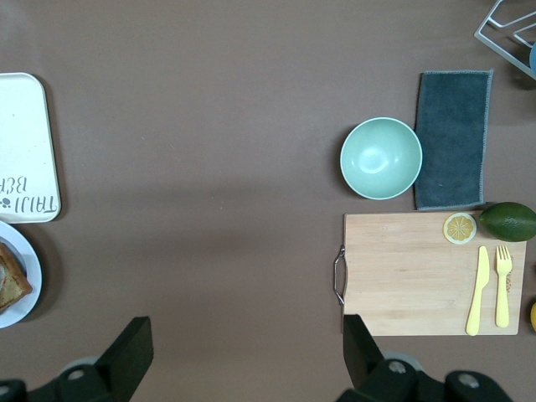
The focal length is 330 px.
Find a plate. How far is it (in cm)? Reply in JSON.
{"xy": [15, 242], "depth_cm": 58.5}
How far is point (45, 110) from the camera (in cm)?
57.2
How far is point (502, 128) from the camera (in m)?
0.56
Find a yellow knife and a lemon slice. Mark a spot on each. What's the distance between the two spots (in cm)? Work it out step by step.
Yellow knife: pixel (482, 272), depth: about 59.1 cm
Lemon slice: pixel (461, 225), depth: about 57.7 cm
Gap in the image plane: about 10.0 cm
Depth gap = 59.1 - 57.7 = 1.4 cm
Distance = sqrt(gap in the image plane^2 + depth gap^2) = sqrt(10.0^2 + 1.4^2) = 10.1 cm
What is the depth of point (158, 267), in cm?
61.5
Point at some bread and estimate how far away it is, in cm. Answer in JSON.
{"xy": [15, 286], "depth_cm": 58.5}
